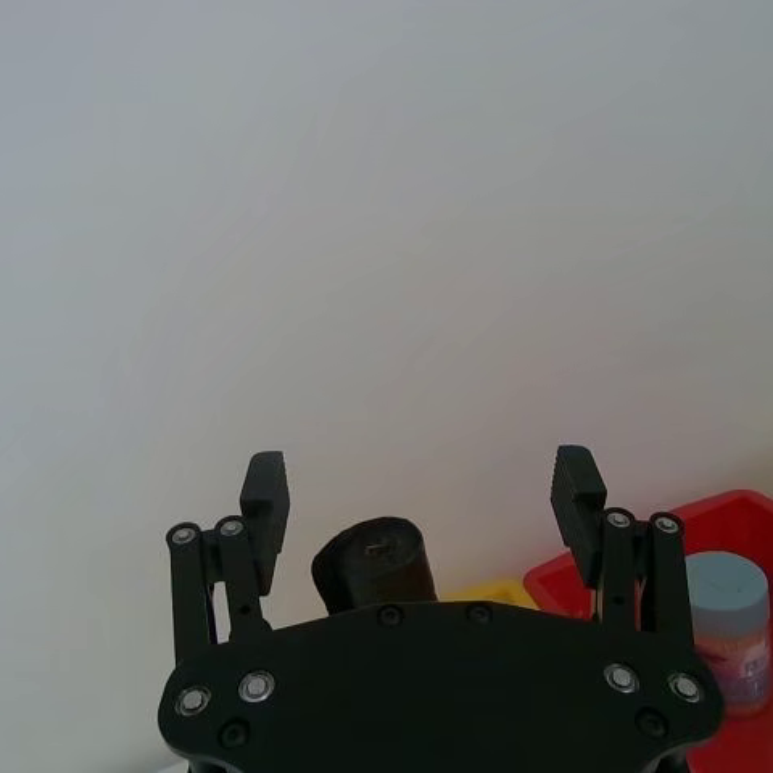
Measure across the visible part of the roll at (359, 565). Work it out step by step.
Physical size ≈ 5.7 cm
Opposite edges: (311, 572), (426, 556)
Apparent size = √((426 - 311)² + (572 - 556)²) = 116 px
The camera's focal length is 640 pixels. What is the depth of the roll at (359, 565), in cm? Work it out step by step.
Depth = focal length · physical size / apparent size = 640 · 5.7 / 116 = 31.4 cm
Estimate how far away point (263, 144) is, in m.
0.332
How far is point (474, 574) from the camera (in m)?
0.447
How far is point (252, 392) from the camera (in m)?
0.369
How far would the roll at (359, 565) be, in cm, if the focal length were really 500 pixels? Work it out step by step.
Depth = focal length · physical size / apparent size = 500 · 5.7 / 116 = 24.6 cm
